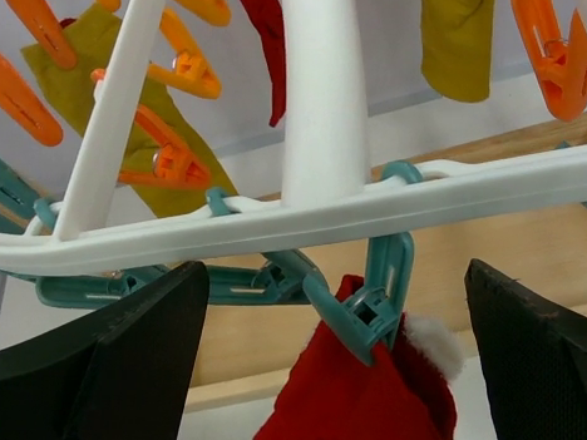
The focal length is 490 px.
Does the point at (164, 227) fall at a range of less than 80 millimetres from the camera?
Nope.
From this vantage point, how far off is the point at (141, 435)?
106 millimetres.
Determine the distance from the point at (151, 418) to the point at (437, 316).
478 millimetres.
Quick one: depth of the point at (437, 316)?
544 millimetres.
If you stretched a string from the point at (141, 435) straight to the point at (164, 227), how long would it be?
61 millimetres.
